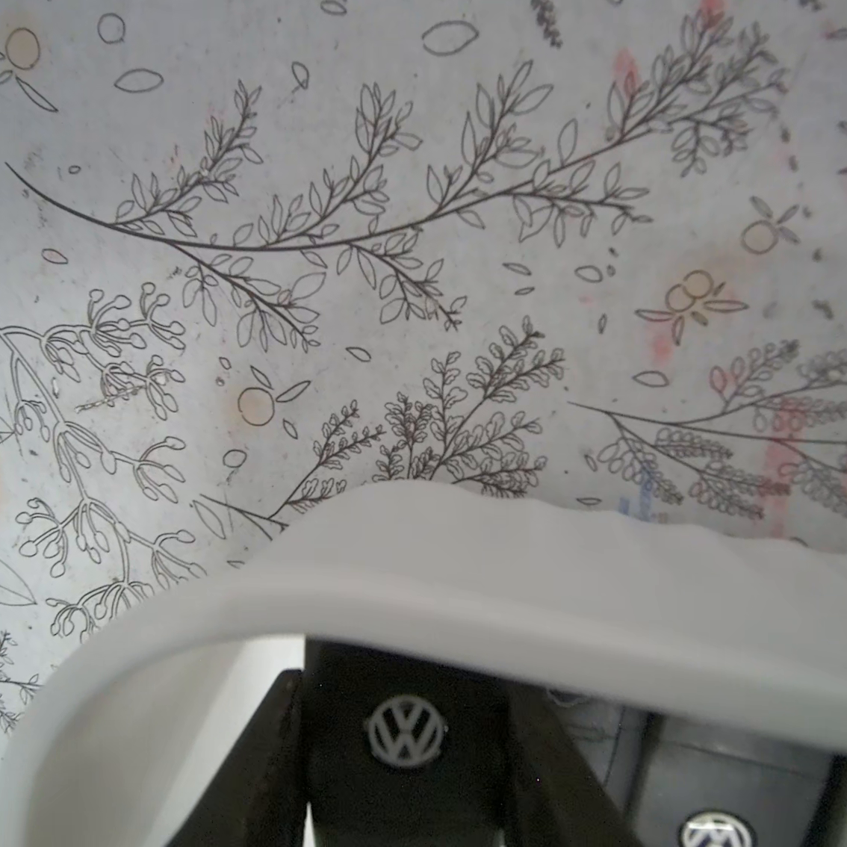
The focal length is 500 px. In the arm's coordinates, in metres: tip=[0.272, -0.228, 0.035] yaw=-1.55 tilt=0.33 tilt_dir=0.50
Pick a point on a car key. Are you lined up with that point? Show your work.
Car key: at (406, 782)
Going straight down, the gripper lands at: (395, 687)
Error right in the picture ≈ 0.005 m
Error up in the picture ≈ 0.002 m
Picture right, in the arm's axes = (cos(yaw), sin(yaw)) = (cos(-1.55), sin(-1.55)) = (0.021, -1.000)
Picture up, in the arm's axes = (-sin(yaw), cos(yaw)) = (1.000, 0.021)
Move = error right × picture right + error up × picture up = 0.005 × (0.021, -1.000) + 0.002 × (1.000, 0.021) = (0.002, -0.005) m
New position = tip + move = (0.272, -0.228) + (0.002, -0.005) = (0.274, -0.233) m
Length of the move = √(0.002² + (-0.005)²) = 0.005 m
Lined up (within 0.02 m)? 0.005 < 0.02, so yes
